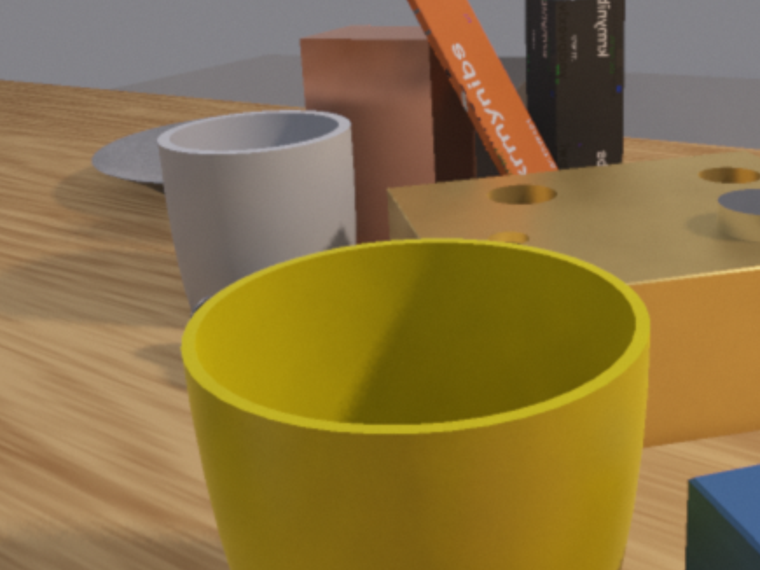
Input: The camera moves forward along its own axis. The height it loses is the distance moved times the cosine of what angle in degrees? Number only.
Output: 68
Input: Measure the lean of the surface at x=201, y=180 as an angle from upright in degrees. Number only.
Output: 0
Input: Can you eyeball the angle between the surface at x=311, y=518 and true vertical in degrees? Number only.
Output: 3
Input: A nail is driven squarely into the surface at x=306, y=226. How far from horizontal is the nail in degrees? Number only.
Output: 2
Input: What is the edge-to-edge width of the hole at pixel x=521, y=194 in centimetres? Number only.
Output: 2.6
